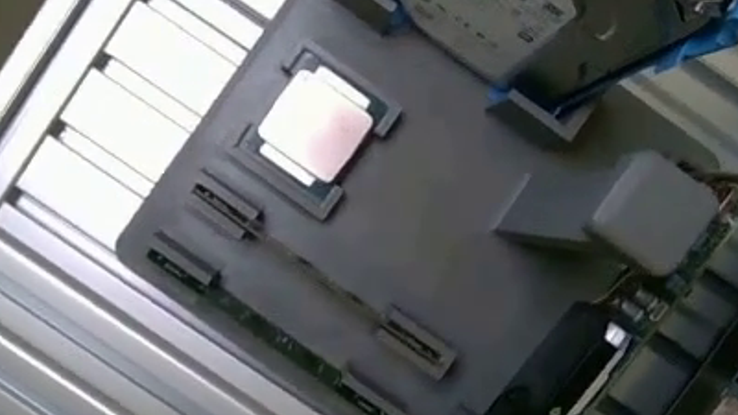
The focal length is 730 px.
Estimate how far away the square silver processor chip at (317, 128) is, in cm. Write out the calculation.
Physical size ≈ 4.4 cm
Endpoints: (276, 99), (355, 154)
Size in pixels = √((355 - 276)² + (154 - 99)²) = 96 px
Depth = focal length × physical size / size in pixels = 730 × 4.4 / 96 = 33.5 cm
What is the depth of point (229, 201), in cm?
32.3
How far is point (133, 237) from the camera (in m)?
0.350
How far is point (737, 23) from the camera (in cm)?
18.8
